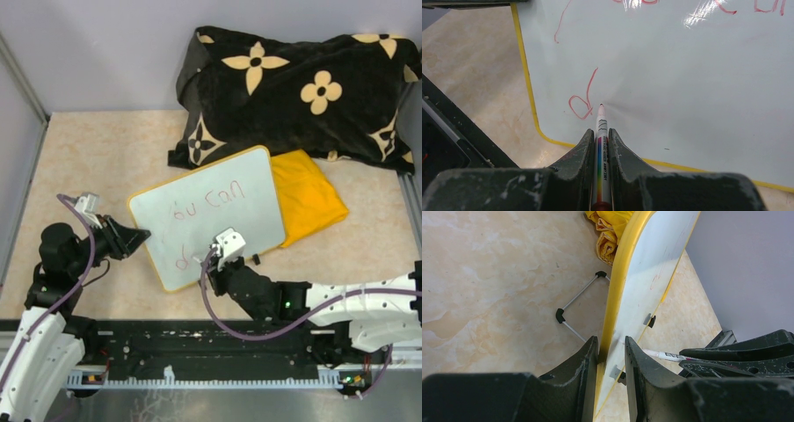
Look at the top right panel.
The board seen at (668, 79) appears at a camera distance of 7.3 in.
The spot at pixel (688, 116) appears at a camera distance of 7.8 in.
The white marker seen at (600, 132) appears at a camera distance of 5.8 in.
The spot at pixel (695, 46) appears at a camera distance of 6.5 in.
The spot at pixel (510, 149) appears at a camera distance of 11.9 in.
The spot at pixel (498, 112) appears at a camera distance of 13.0 in.
